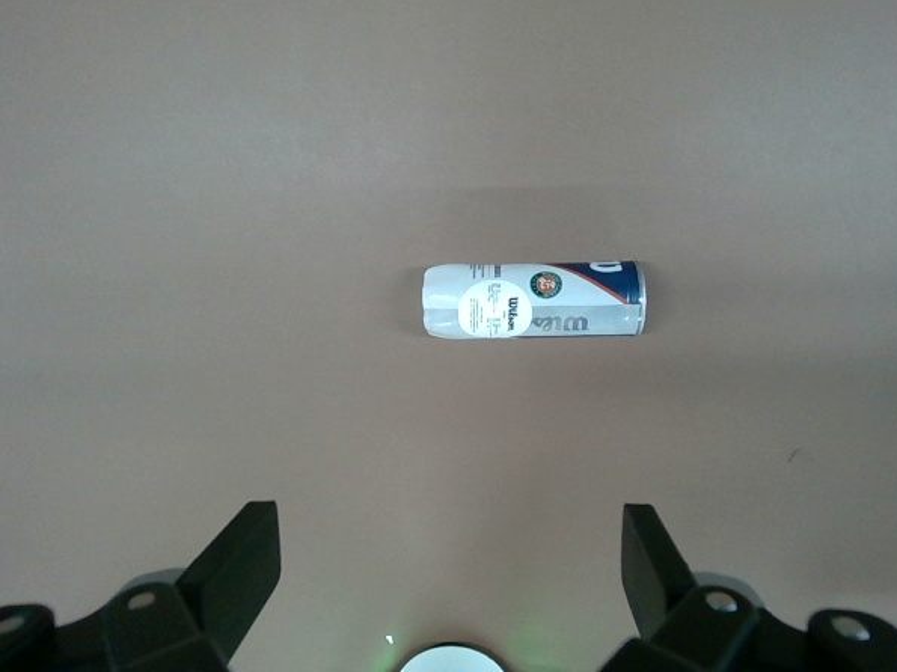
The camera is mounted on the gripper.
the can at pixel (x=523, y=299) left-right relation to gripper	right
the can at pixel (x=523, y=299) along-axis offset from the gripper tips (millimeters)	399
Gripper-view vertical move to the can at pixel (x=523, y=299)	up
